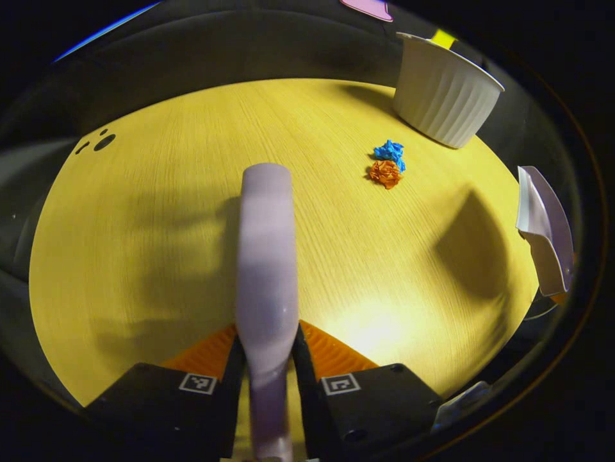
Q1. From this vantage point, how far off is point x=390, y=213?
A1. 0.199 meters

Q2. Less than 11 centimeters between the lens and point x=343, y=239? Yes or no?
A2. no

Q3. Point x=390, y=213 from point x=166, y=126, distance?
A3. 0.325 meters

